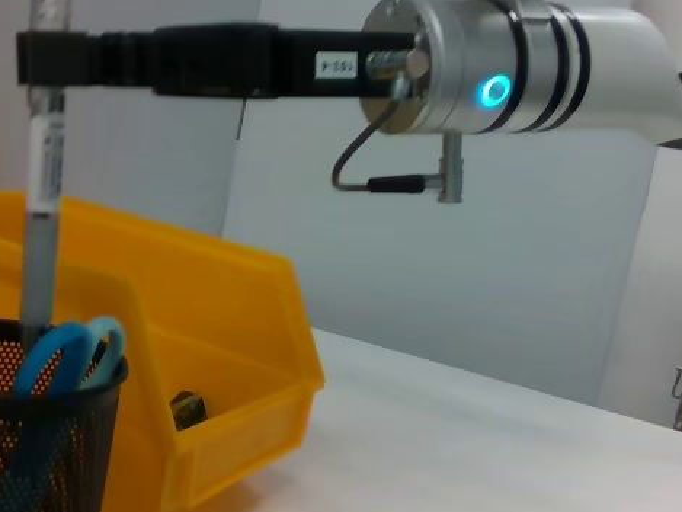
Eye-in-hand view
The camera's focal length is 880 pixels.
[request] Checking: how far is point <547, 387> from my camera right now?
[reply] 34.4 inches
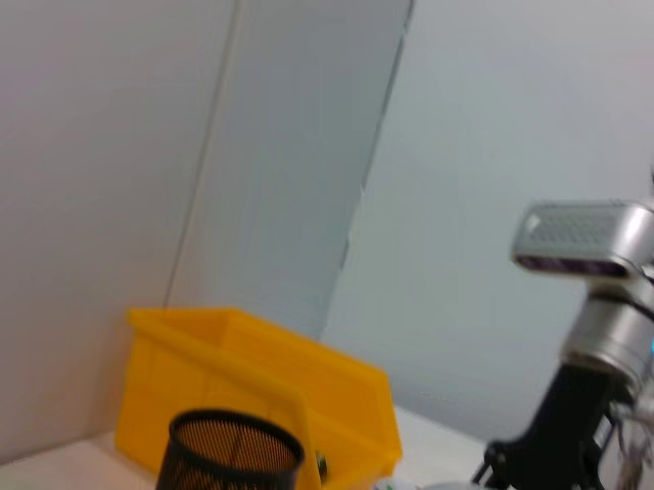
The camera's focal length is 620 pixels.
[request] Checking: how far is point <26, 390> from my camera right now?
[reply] 18.5 inches
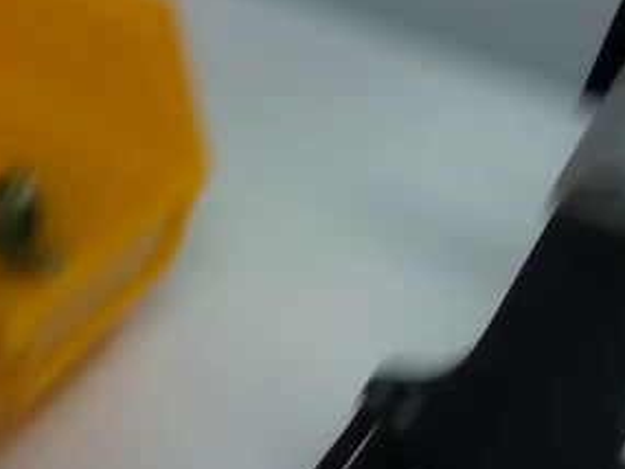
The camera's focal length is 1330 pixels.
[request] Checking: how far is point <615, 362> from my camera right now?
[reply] 13.9 inches
